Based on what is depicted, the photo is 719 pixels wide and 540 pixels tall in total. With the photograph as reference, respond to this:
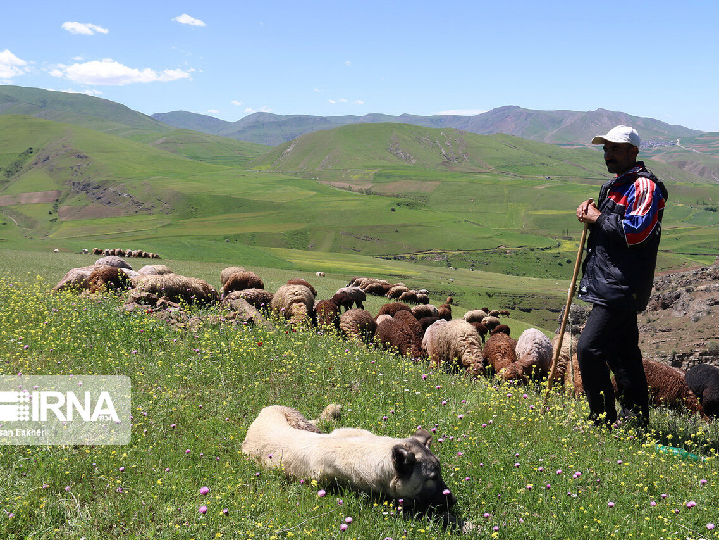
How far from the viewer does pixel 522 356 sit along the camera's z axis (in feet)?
35.9

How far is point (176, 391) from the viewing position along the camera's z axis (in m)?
6.79

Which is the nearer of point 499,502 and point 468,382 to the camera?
point 499,502

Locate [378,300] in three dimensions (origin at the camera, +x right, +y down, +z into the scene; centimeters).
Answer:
(90, 143, 2260)

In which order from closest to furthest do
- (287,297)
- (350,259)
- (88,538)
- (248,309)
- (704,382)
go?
(88,538) < (704,382) < (248,309) < (287,297) < (350,259)

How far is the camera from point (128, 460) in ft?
15.4

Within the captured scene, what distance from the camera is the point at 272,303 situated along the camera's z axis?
1580 cm

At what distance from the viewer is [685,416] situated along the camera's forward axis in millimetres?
7927

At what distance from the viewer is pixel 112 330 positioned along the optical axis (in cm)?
932

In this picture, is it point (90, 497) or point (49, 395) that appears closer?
point (90, 497)

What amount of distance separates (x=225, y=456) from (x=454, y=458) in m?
2.41

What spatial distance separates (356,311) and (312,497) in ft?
33.1

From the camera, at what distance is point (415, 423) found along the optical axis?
5963 mm

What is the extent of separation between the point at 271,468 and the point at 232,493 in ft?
1.58

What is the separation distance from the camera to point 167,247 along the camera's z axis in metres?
45.4

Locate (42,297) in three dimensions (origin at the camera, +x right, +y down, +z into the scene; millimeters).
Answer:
(-7808, 691, 12046)

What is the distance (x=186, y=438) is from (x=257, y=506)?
163 cm

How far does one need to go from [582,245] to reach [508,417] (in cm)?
255

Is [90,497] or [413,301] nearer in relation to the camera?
[90,497]

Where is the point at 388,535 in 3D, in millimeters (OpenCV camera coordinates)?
(238, 2164, 3927)

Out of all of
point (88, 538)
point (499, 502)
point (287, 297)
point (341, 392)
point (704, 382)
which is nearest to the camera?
point (88, 538)

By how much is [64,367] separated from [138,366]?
0.99 m

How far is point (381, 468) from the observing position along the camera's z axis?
431cm
